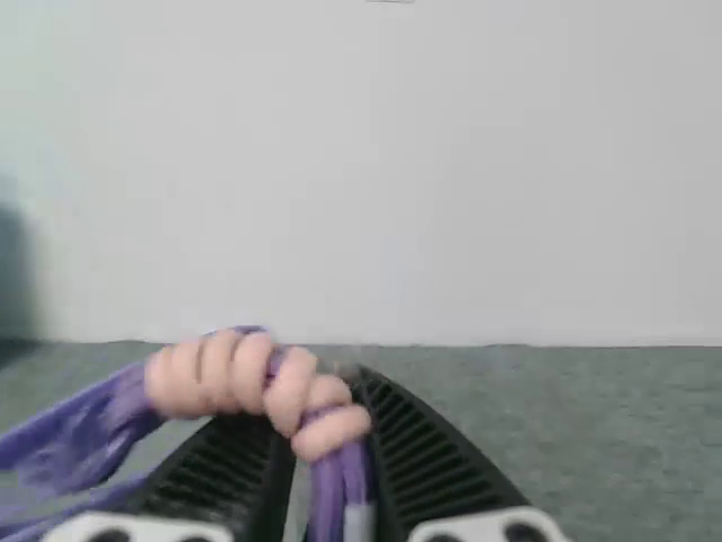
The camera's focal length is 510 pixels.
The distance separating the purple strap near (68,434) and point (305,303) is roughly 44 cm.
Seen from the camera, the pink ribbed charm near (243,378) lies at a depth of 10 cm.
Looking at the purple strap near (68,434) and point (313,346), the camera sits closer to the purple strap near (68,434).
